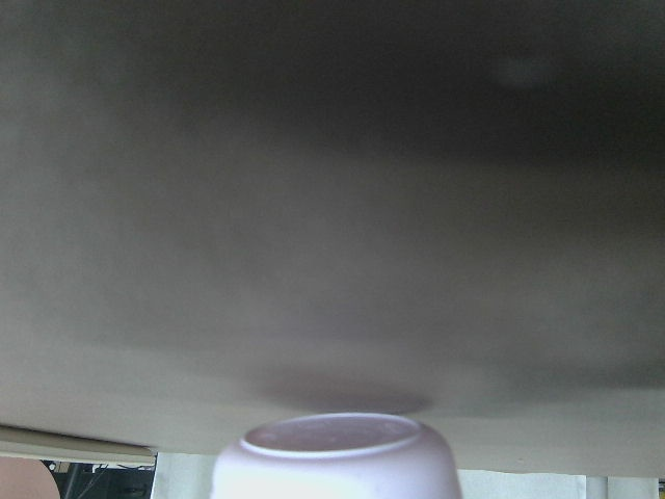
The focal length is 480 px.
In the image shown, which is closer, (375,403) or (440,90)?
(440,90)

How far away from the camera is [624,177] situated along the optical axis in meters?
0.033

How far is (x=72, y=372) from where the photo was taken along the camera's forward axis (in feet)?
0.373

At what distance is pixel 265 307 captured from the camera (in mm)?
62

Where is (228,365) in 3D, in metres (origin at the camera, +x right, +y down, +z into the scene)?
(-0.021, 0.022, 0.095)

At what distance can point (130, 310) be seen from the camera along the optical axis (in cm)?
6.7

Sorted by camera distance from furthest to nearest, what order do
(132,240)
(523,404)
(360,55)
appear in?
(523,404) → (132,240) → (360,55)

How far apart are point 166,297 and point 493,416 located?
10.4cm

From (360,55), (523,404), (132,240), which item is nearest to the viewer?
(360,55)

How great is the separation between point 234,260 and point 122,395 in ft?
0.375

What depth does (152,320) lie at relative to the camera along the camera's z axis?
0.233 ft

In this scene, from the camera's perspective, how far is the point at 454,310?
5.9 centimetres

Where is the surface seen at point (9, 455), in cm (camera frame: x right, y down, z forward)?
(-18.7, 11.8, 27.7)

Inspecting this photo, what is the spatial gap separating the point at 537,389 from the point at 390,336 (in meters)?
0.045

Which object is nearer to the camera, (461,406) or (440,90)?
(440,90)

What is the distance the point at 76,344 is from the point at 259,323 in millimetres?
41

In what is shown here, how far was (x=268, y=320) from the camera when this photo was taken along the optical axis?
2.66 inches

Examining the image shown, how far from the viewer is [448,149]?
32mm

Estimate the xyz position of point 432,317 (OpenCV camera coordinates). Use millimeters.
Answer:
(13, 8, 62)

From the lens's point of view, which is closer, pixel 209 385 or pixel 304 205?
pixel 304 205

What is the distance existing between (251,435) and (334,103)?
106 millimetres

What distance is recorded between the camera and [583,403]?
0.110 meters
